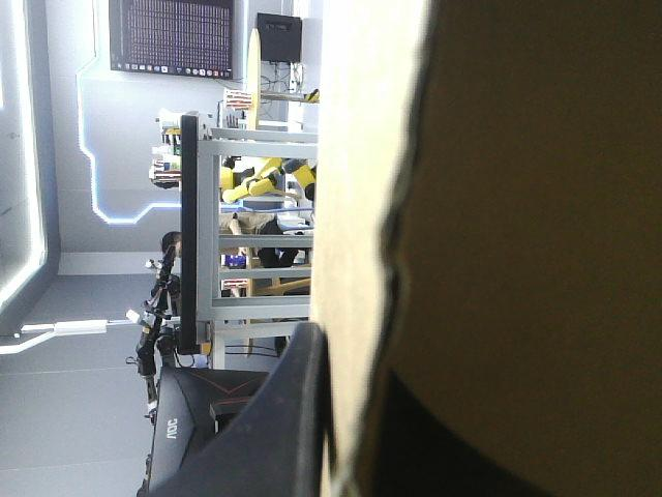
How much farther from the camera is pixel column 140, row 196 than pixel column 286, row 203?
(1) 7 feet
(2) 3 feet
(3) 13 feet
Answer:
(1) 7 feet
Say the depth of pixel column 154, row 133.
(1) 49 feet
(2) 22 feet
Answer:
(2) 22 feet
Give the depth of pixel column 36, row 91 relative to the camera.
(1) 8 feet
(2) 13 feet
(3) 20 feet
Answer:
(3) 20 feet
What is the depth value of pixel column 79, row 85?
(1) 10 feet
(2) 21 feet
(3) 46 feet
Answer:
(2) 21 feet
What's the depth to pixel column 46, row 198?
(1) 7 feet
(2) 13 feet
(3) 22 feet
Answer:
(3) 22 feet
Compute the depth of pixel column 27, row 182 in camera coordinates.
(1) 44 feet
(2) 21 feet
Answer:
(2) 21 feet
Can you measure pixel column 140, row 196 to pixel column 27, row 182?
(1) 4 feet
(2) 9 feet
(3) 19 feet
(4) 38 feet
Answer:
(1) 4 feet
